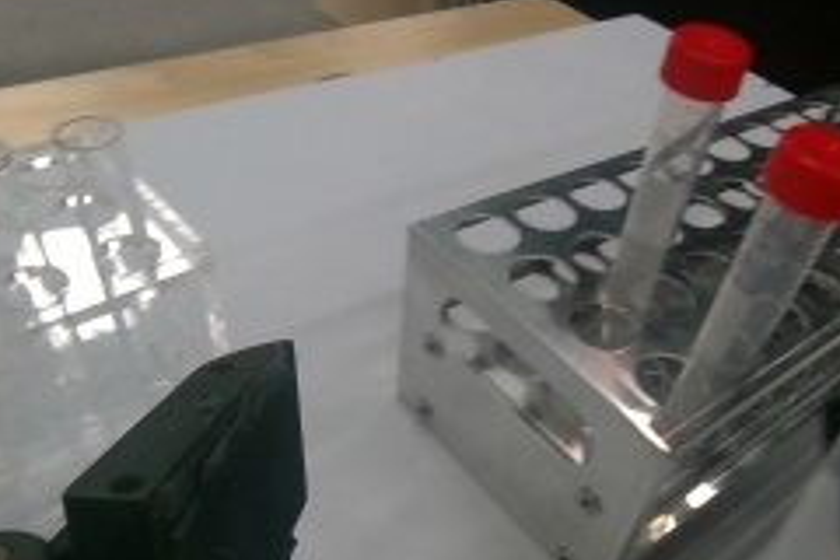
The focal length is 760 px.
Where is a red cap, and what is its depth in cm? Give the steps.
Pixel: (708, 61)
Endpoints: (671, 50), (744, 74)
Apparent size = sqrt((744 - 671)^2 + (74 - 50)^2) = 77 px
Real size ≈ 1.9 cm
Distance = focal length * real size / apparent size = 760 * 1.9 / 77 = 18.8 cm
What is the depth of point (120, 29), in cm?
197.3
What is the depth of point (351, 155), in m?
0.382
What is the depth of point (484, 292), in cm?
20.6
